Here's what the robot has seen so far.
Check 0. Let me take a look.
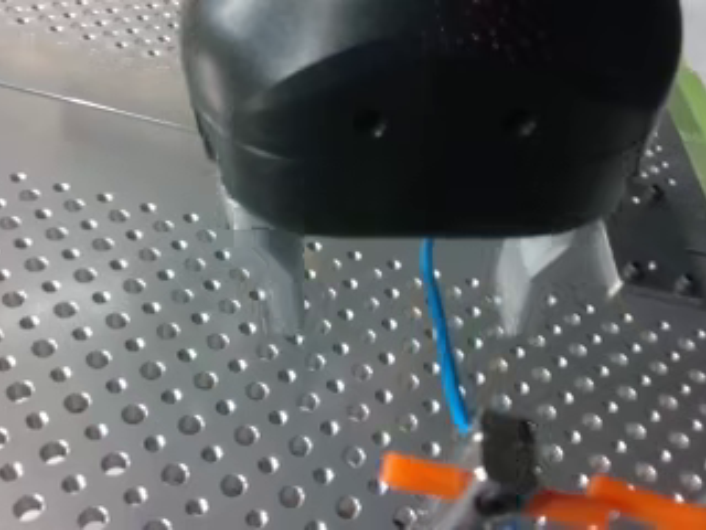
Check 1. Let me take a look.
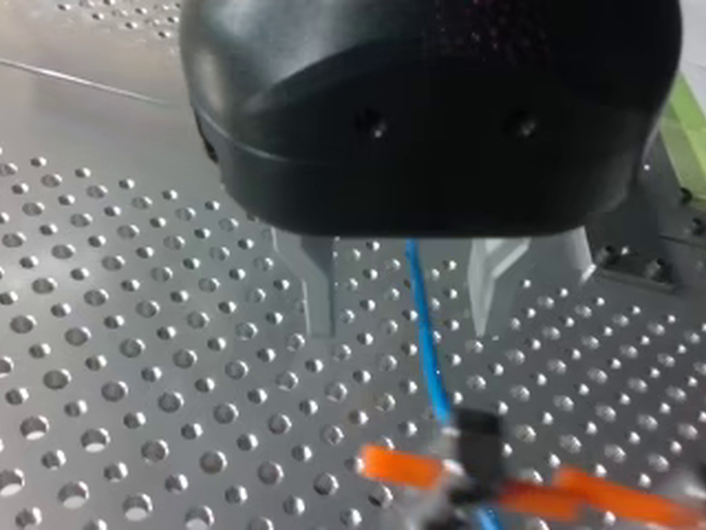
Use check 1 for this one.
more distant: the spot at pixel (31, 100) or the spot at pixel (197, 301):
the spot at pixel (31, 100)
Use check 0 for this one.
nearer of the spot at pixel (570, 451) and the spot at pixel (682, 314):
the spot at pixel (570, 451)
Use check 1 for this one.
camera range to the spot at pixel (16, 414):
227 mm
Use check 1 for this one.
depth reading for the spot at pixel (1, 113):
329 mm
